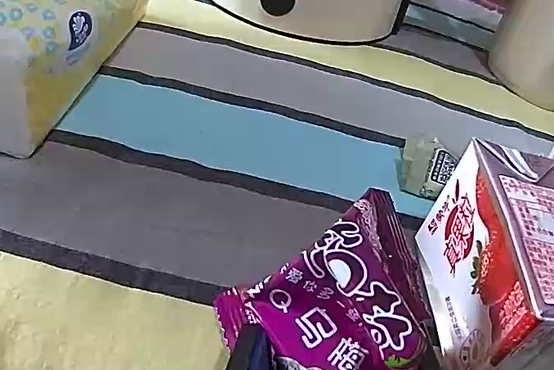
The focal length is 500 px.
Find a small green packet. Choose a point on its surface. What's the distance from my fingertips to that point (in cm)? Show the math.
Where the fingertips would meet: at (335, 337), depth ≈ 13.1 cm
Small green packet: at (428, 162), depth ≈ 20.6 cm
Forward = object depth - fingertip depth = 20.6 - 13.1 = 7.5 cm
Right of the fingertips ≈ 3.9 cm
Down from the fingertips ≈ -5.3 cm
Total distance = √(forward² + right² + down²) = √(7.5² + 3.9² + (-5.3)²) = 10.0 cm
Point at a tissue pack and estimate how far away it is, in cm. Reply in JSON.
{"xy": [7, 19], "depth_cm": 13.2}
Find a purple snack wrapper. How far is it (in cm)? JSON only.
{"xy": [334, 313], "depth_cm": 10.6}
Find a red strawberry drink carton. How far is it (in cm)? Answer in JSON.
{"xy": [506, 289], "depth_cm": 12.5}
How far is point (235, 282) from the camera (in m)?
0.15
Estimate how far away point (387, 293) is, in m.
0.10
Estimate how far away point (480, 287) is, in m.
0.14
